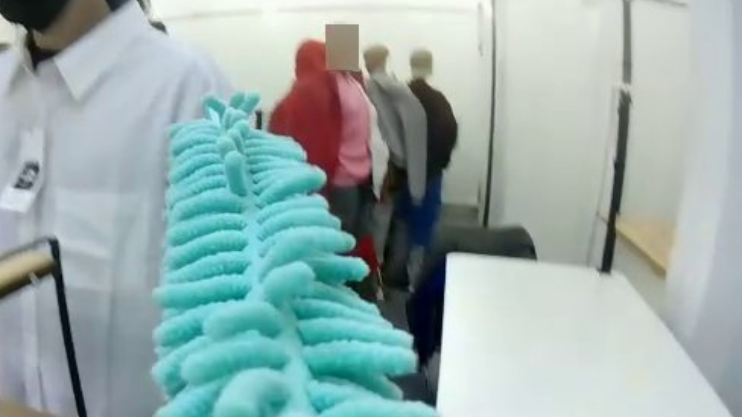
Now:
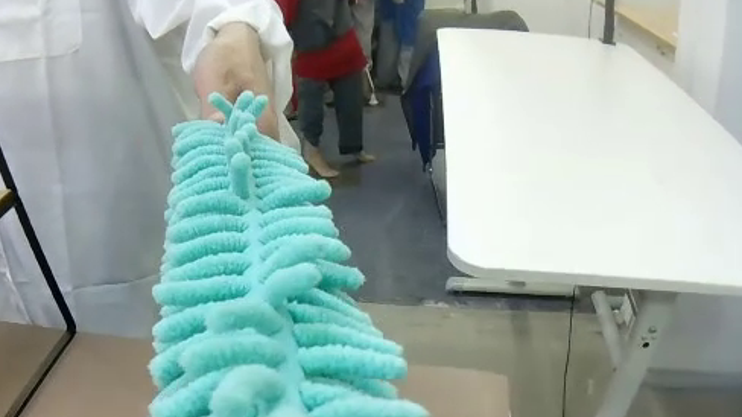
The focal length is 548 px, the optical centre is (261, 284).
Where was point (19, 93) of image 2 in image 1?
[84, 317]
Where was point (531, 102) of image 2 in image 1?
[520, 351]
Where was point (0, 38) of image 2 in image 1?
[75, 266]
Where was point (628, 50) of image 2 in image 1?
[621, 284]
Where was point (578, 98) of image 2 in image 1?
[564, 345]
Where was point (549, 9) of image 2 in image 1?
[557, 218]
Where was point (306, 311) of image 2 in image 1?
moved
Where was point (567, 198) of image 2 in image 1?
out of view
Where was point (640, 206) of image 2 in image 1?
out of view
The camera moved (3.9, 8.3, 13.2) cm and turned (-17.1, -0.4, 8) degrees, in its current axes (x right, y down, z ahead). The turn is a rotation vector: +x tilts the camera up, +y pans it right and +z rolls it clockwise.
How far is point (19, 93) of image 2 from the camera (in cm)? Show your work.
Match in image 1: (84, 317)
Lens distortion: too large to triangulate
Depth ≈ 54.5 cm
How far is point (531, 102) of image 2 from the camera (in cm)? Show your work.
Match in image 1: (520, 351)
Lens distortion: too large to triangulate
Depth ≈ 85.1 cm
